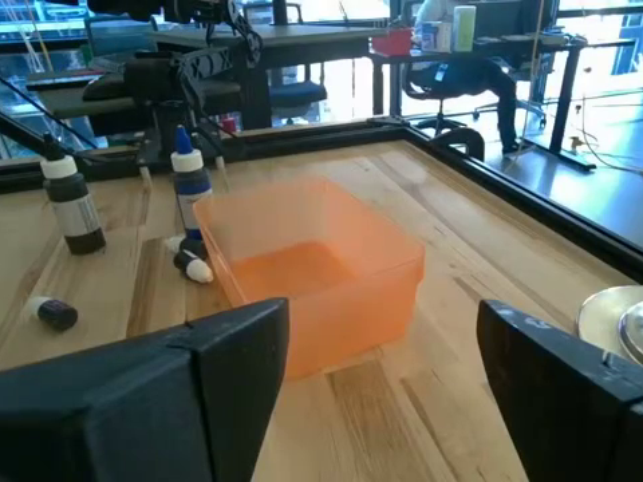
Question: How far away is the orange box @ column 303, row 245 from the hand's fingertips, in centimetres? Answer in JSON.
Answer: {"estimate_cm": 32.1}

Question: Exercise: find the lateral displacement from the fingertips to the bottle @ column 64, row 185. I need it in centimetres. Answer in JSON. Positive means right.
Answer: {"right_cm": -27.5}

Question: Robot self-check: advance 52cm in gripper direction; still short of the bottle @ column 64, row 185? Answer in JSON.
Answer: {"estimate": false}

